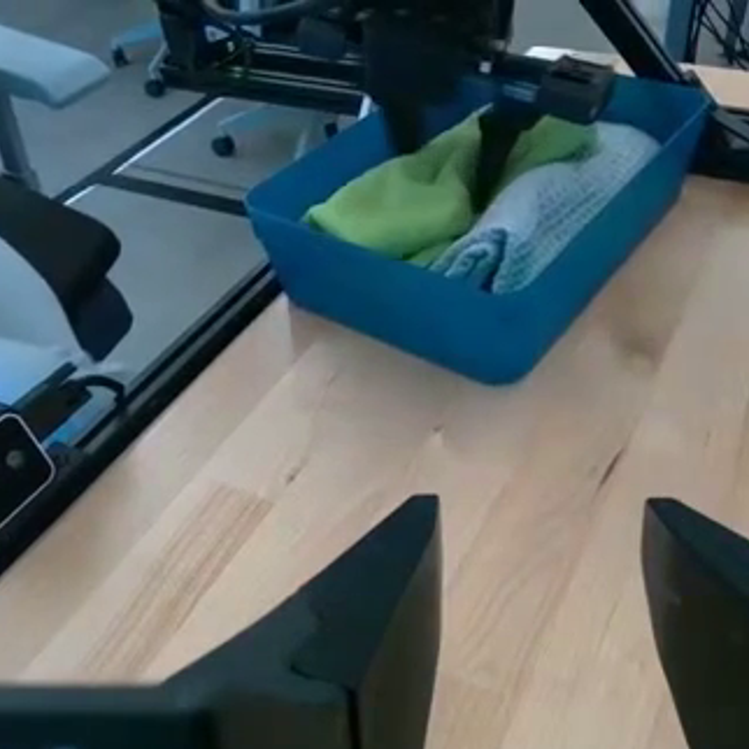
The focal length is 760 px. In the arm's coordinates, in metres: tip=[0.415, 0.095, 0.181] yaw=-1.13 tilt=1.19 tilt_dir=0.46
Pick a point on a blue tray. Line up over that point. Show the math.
Blue tray: pixel (482, 326)
Going straight down, the gripper lands: below the picture
Error right in the picture ≈ -0.003 m
Error up in the picture ≈ 0.237 m
Picture right, in the arm's axes = (cos(yaw), sin(yaw)) = (cos(-1.13), sin(-1.13)) = (0.427, -0.904)
Picture up, in the arm's axes = (-sin(yaw), cos(yaw)) = (0.904, 0.427)
Move = error right × picture right + error up × picture up = -0.003 × (0.427, -0.904) + 0.237 × (0.904, 0.427) = (0.213, 0.104) m
Target = tip + move = (0.415, 0.095) + (0.213, 0.104) = (0.628, 0.199) m
Distance to move = √(0.213² + 0.104²) = 0.237 m
Lined up to begin with (within 0.02 m)? 0.237 ≥ 0.02, so no
